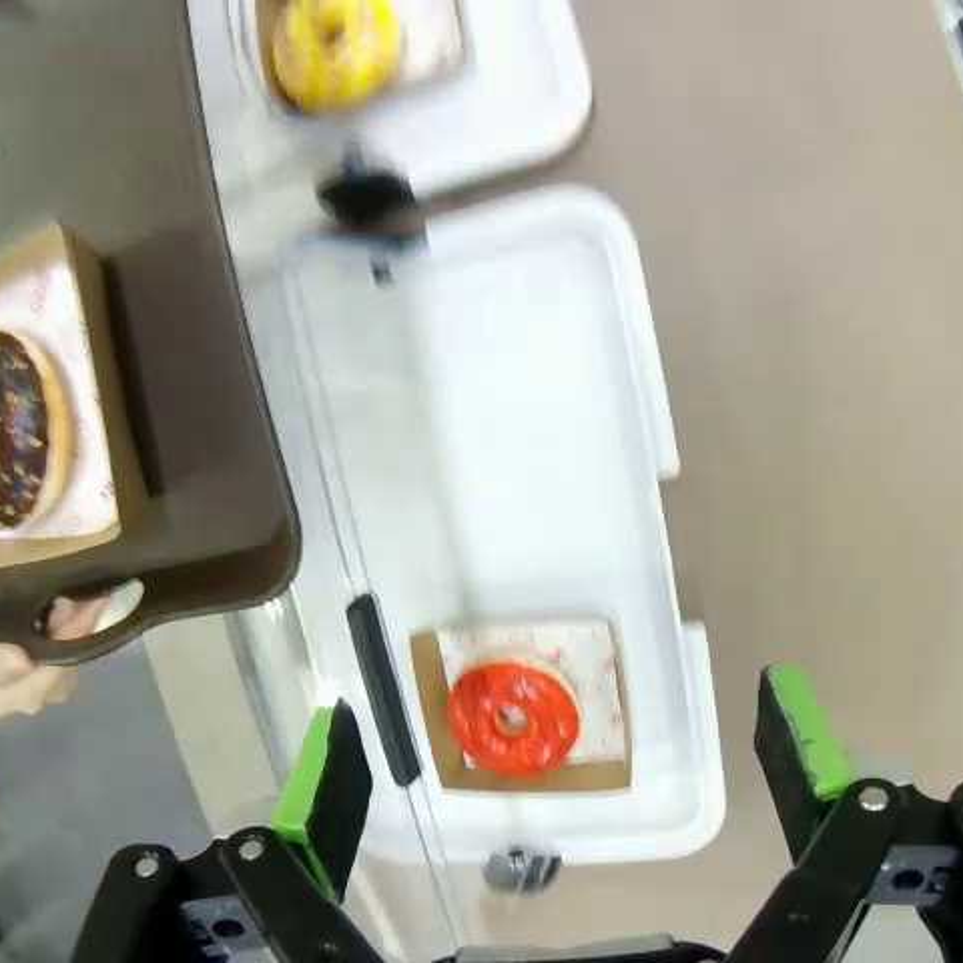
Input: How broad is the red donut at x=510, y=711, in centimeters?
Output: 9.0 centimetres
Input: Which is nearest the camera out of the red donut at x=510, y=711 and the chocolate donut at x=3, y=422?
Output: the chocolate donut
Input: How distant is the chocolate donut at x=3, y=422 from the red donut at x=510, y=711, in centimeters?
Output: 36.4 centimetres
